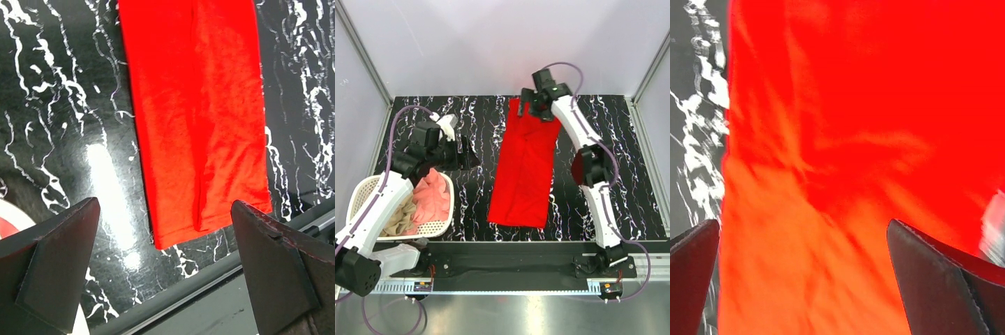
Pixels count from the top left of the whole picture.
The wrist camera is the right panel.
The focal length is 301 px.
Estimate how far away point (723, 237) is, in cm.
29.6
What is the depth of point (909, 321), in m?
0.120
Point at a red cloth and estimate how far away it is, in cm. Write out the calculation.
Pixel: (864, 153)
Endpoints: (724, 183), (1001, 183)
Size in the image = 1001 - 724 = 277 px
True size ~ 22.7 cm
Depth = focal length * true size / size in the image = 301 * 22.7 / 277 = 24.7 cm
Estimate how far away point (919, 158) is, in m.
0.227
